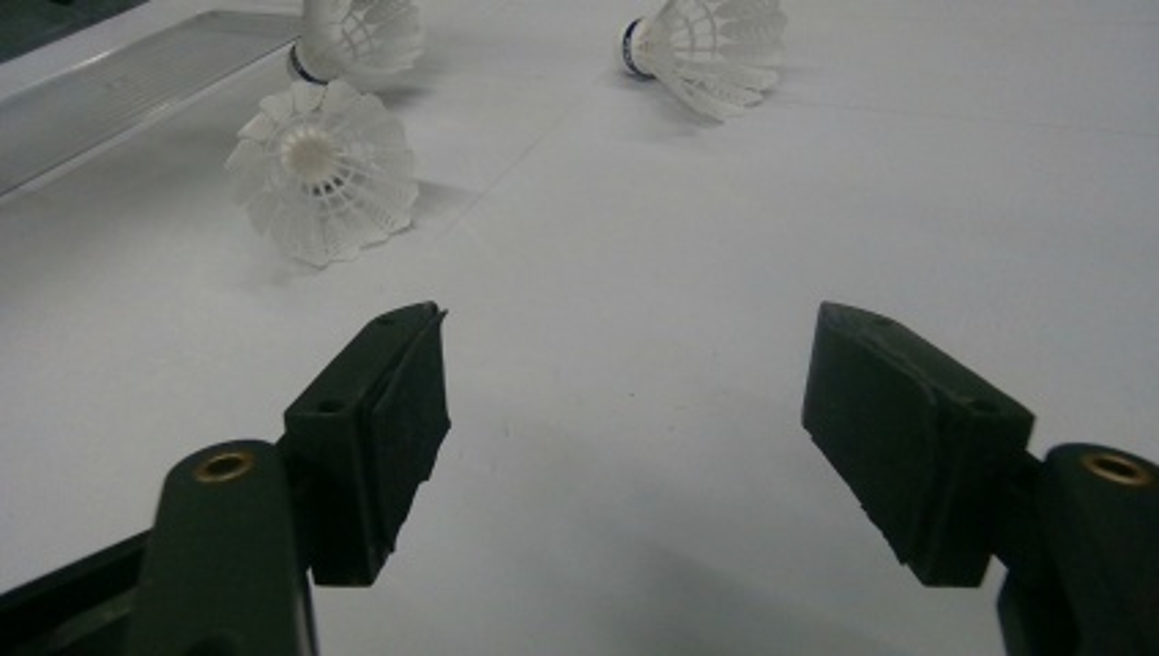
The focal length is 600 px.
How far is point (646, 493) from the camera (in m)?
0.143
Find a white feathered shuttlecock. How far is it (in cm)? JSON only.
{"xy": [321, 162], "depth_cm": 21.3}
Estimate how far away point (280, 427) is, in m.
0.172
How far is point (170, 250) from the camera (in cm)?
24.6
